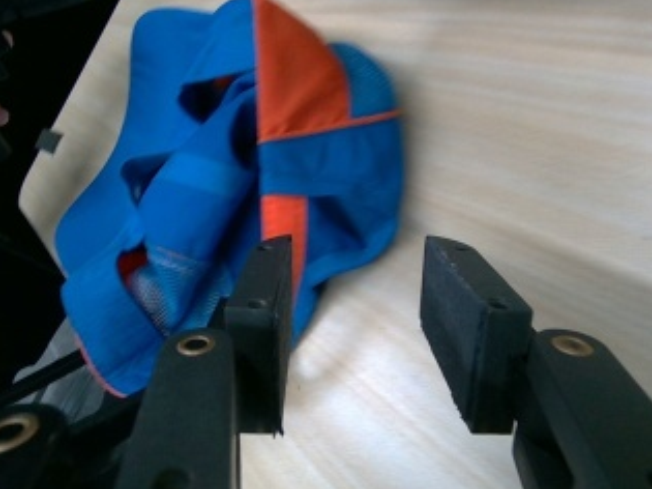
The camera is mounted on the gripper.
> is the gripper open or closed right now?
it's open
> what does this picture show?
a crumpled blue and orange fabric item lying on a light wood-grain surface, with black gripper jaws in front of it.
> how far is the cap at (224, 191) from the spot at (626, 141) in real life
It's about 14.4 centimeters.
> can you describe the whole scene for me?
a blue fabric item with orange panels and trim sits bunched up on a pale wood-grain tabletop. two black gripper jaws reach in from the bottom, with a gap between them. the area past the table's edge on the left is mostly dark.
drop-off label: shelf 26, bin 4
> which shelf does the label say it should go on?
shelf 26
